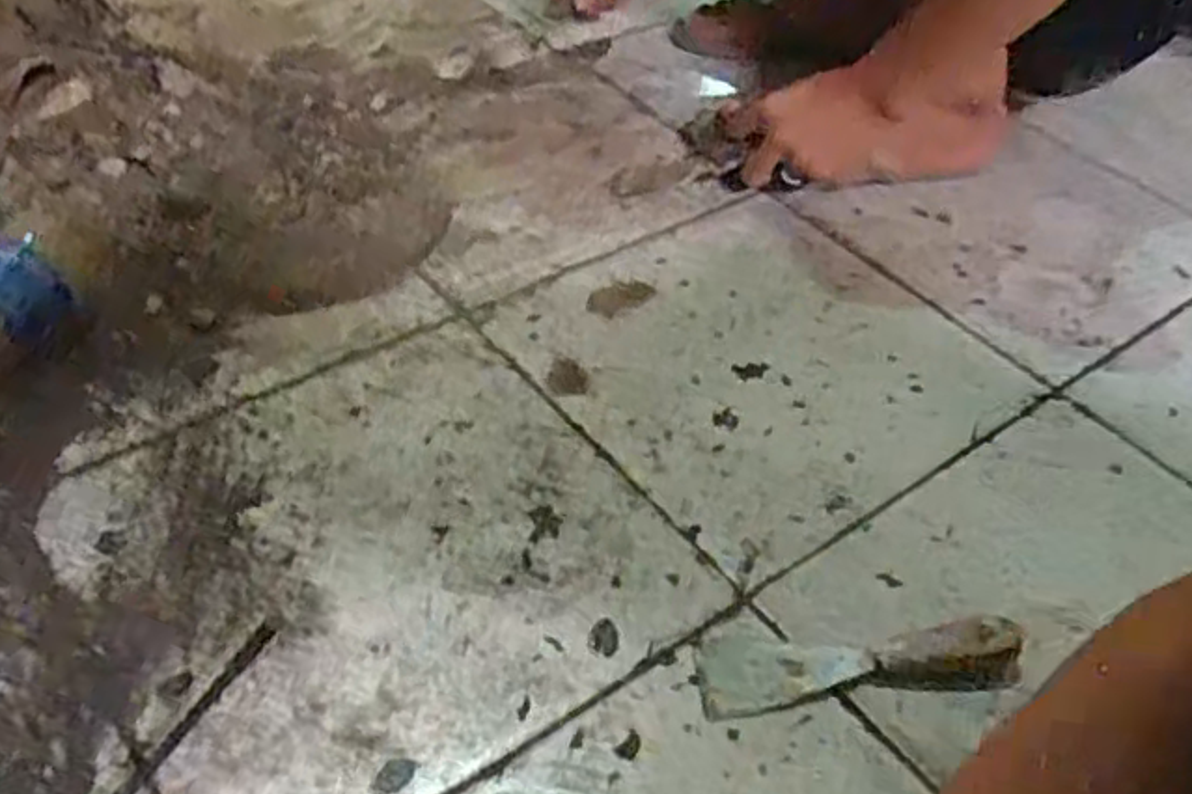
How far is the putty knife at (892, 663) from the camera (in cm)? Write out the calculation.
Opposite edges: (696, 681), (1025, 644)
True size parallel to the image plane ≈ 17.3 cm
Size in the image = √((1025 − 696)² + (681 − 644)²) = 331 px
Focal length ≈ 1080 px
Distance = focal length × true size / size in the image = 1080 × 17.3 / 331 = 56.4 cm
